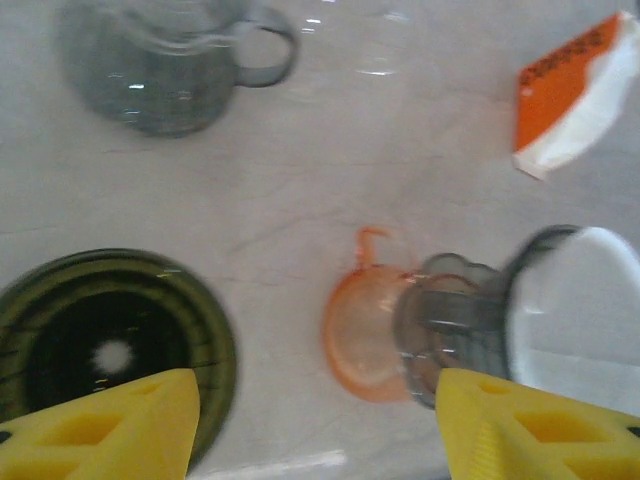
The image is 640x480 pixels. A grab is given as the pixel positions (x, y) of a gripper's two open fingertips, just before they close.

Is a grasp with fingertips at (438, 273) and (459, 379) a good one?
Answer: No

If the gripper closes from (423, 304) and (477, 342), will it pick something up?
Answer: Yes

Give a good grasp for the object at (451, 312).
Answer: [[419, 302], [481, 337]]

